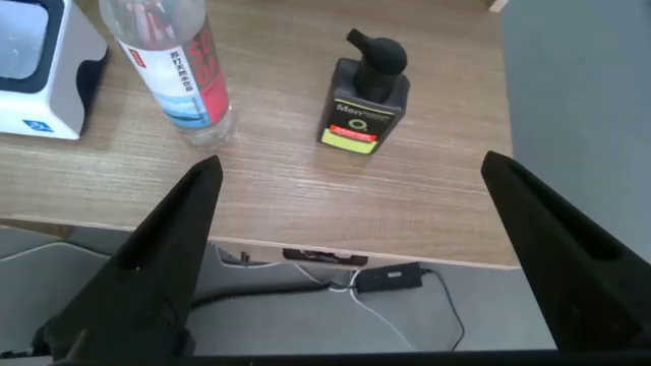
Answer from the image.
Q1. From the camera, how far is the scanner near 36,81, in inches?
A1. 11.2 in

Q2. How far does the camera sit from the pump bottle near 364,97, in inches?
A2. 10.9 in

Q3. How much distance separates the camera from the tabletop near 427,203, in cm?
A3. 37.5 cm

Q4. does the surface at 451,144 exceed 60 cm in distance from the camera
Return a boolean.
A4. False

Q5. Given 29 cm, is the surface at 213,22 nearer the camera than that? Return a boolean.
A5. False

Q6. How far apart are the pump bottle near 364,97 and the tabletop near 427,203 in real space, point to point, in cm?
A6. 15.9 cm

